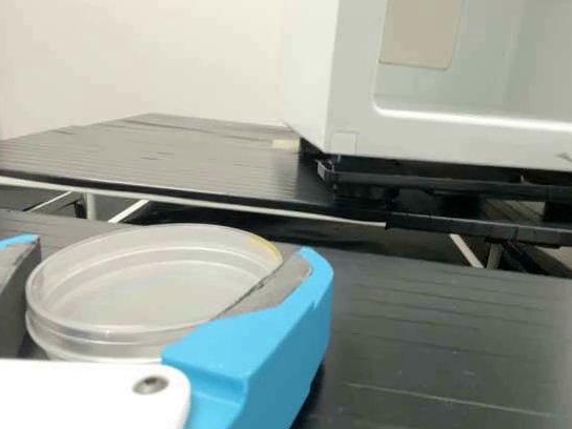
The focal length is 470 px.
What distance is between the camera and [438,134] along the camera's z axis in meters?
0.361

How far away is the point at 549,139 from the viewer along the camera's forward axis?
360 millimetres

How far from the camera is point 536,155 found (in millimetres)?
363

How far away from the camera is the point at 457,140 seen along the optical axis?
0.362m

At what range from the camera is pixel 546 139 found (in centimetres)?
36.0

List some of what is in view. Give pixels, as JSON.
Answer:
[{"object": "dish", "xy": [144, 283]}]
